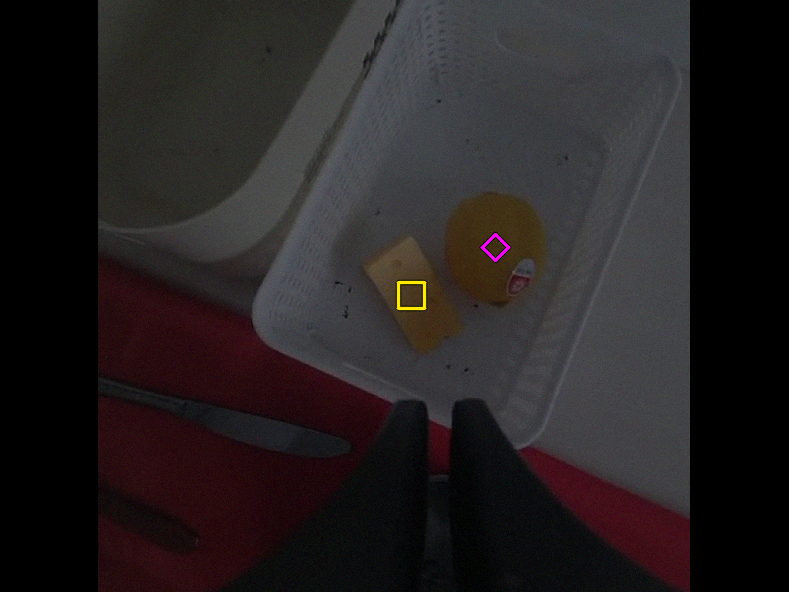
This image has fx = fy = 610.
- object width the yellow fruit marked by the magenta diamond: 5.5cm
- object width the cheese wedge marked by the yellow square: 3.3cm
